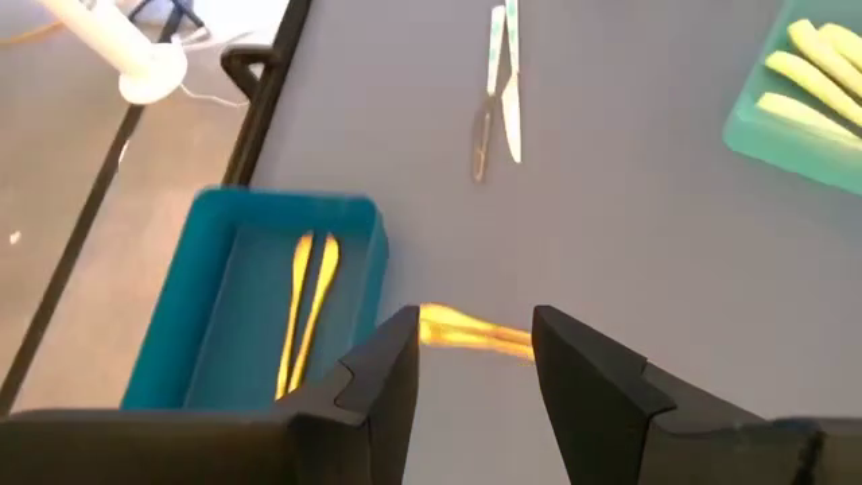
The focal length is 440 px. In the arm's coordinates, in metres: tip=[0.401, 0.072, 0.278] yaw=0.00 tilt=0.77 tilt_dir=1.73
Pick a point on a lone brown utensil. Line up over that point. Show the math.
Lone brown utensil: pixel (470, 332)
Where the gripper would land: (501, 403)
Offset right in the image ≈ -0.023 m
Offset up in the image ≈ 0.061 m
Image right, in the arm's axes = (cos(yaw), sin(yaw)) = (cos(0.00), sin(0.00)) = (1.000, 0.000)
Image up, in the arm's axes = (-sin(yaw), cos(yaw)) = (0.000, 1.000)
Move = offset right × image right + offset up × image up = -0.023 × (1.000, 0.000) + 0.061 × (0.000, 1.000) = (-0.023, 0.061) m
Goal = tip + move = (0.401, 0.072) + (-0.023, 0.061) = (0.378, 0.133) m
Length of the move = √((-0.023)² + 0.061²) = 0.065 m
Lined up to begin with (within 0.02 m)? 0.065 ≥ 0.02, so no
